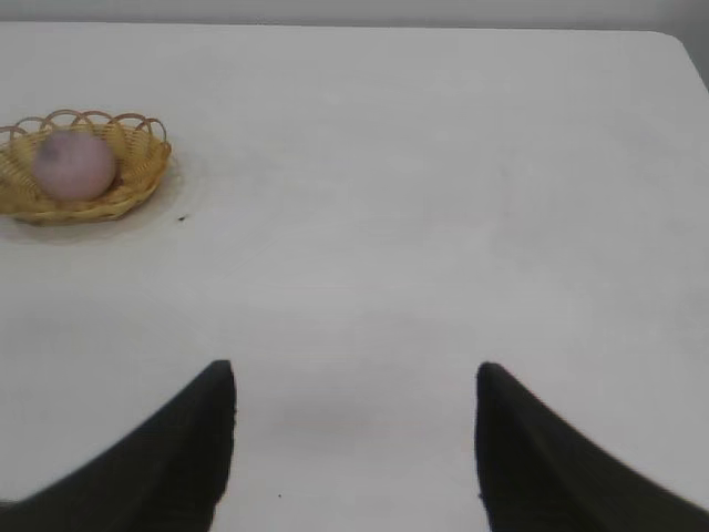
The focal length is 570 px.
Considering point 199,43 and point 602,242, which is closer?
point 602,242

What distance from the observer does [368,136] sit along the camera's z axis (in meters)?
0.52

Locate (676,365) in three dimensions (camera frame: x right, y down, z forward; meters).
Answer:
(0.201, 0.070, 0.363)

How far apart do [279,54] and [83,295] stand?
13.11 inches

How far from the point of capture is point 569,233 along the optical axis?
43.7 centimetres

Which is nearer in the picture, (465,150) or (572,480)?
(572,480)

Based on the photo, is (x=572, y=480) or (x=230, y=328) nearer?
(x=572, y=480)

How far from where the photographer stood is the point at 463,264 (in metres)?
0.42

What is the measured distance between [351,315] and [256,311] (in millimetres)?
66

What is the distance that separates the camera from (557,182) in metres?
0.47

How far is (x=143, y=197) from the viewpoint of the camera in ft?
1.48

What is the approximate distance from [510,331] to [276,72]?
0.37 metres

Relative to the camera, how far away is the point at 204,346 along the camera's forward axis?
37.7cm

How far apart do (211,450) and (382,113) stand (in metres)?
0.47

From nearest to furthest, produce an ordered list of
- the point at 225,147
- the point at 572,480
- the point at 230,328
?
the point at 572,480
the point at 230,328
the point at 225,147

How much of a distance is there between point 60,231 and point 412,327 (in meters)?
0.28

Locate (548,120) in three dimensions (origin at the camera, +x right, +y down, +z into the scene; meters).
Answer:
(0.177, -0.124, 0.529)

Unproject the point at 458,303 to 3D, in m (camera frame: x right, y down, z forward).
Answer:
(0.070, 0.034, 0.396)

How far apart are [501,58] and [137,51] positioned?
0.39 metres

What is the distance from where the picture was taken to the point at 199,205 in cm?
46.4

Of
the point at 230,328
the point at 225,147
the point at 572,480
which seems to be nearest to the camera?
the point at 572,480

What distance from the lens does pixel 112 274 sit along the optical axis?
1.374 ft

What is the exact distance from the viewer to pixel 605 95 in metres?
0.55
